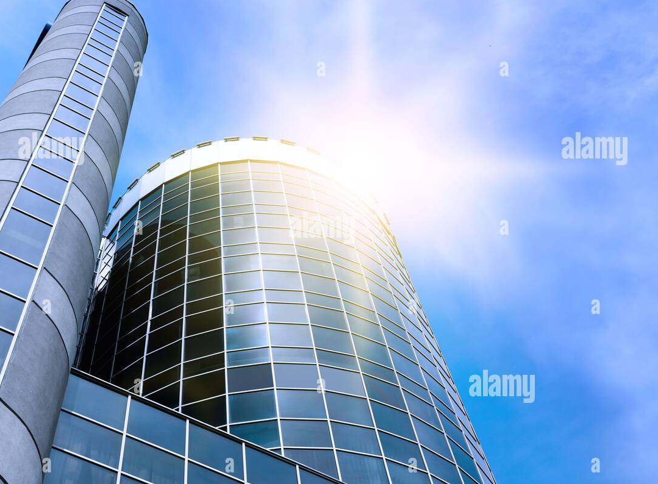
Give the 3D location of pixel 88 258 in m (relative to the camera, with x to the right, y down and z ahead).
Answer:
(-7.51, 0.51, 20.51)

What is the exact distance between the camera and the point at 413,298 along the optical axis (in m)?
44.7

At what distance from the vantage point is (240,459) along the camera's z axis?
17.6 meters

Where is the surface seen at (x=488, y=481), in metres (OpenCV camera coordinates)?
(7.85, 11.79, 32.17)

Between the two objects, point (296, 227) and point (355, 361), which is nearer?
point (355, 361)

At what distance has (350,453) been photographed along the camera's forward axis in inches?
1044

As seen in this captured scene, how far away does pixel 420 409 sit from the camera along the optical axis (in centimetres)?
3164

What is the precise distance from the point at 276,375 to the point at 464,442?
1065 centimetres

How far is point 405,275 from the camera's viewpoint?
47895 mm

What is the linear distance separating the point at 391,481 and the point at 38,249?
16.2 meters

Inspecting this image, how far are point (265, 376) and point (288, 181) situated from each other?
62.2ft

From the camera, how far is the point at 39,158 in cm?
2091

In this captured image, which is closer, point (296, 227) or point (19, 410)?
point (19, 410)

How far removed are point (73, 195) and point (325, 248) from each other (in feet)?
65.5

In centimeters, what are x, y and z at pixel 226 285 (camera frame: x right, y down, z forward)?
(-538, 229, 3450)

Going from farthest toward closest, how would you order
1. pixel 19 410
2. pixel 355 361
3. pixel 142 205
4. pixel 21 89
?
pixel 142 205 → pixel 355 361 → pixel 21 89 → pixel 19 410

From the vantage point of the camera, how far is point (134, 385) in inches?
1198

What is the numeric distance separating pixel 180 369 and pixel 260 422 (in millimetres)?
5363

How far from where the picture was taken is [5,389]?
44.1ft

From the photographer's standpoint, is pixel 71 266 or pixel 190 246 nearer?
pixel 71 266

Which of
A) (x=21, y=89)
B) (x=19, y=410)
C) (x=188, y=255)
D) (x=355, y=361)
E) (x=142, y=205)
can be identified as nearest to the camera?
(x=19, y=410)

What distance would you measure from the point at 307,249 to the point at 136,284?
10082 mm

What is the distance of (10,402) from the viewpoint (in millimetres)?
13369
